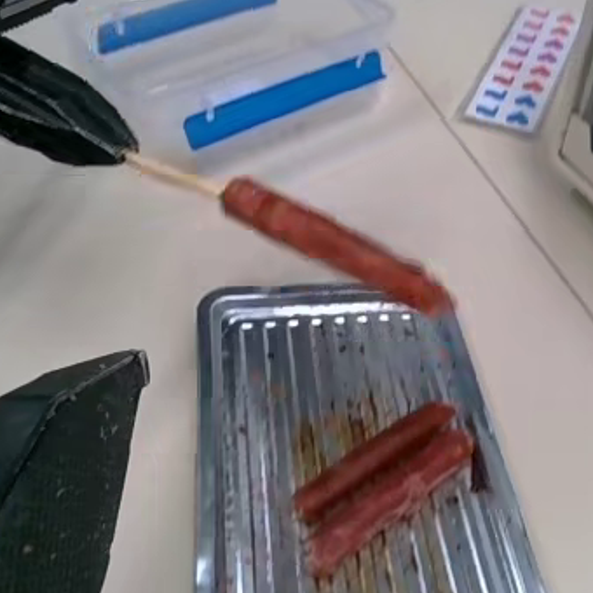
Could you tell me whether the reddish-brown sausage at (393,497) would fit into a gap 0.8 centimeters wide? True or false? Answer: False.
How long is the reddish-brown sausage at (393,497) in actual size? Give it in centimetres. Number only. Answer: 9.0
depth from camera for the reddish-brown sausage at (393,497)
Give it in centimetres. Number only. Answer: 28.7
